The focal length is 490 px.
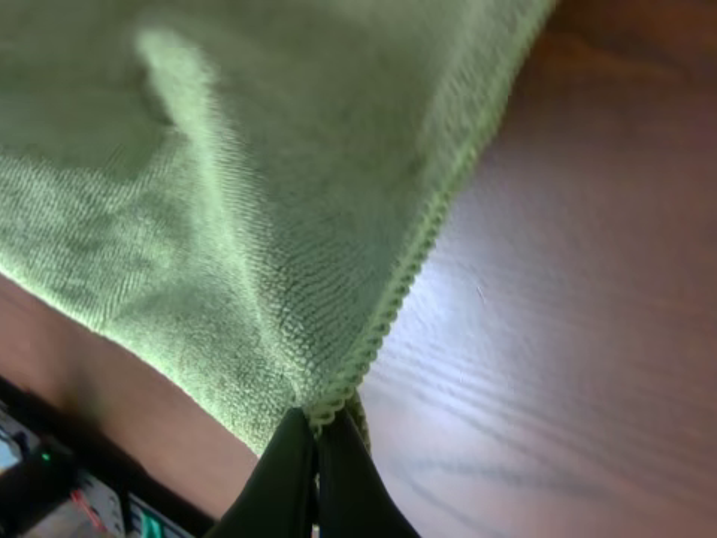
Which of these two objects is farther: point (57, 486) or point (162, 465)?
point (57, 486)

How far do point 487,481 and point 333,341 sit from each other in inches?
7.68

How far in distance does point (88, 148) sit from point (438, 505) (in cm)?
26.6

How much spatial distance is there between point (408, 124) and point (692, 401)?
0.157 m

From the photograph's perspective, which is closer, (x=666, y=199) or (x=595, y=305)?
(x=666, y=199)

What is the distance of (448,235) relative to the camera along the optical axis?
22.5cm

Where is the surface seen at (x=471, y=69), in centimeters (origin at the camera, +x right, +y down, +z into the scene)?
(3.9, -7.0, 17.4)

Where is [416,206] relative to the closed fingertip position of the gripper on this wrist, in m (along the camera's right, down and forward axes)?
(0.028, -0.055, 0.070)

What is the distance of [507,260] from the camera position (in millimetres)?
218

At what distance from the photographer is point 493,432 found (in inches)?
9.91

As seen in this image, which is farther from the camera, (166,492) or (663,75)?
(166,492)

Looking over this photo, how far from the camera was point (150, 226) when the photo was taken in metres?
0.195

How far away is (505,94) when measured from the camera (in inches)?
7.65

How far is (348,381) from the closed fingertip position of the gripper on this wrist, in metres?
0.014

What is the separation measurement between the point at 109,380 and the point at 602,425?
0.381 meters

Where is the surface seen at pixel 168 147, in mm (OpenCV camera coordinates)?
(-86, -55, 211)

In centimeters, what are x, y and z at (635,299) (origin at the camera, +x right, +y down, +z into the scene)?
(10.9, 1.2, 20.1)

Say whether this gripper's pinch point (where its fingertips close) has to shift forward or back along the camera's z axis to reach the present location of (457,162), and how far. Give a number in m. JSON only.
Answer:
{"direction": "forward", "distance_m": 0.079}

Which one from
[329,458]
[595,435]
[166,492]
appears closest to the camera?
[329,458]

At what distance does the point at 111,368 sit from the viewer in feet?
1.327

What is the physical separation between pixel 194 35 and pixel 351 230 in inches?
4.97

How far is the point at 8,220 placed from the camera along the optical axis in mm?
197

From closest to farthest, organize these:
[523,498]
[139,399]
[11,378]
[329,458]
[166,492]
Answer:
[329,458]
[523,498]
[139,399]
[166,492]
[11,378]

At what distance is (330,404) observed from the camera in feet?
0.297

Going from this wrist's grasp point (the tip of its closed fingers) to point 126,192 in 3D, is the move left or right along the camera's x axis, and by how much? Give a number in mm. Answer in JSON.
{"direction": "left", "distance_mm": 91}

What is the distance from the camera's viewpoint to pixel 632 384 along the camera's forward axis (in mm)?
213

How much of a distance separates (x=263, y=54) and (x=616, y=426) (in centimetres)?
22.0
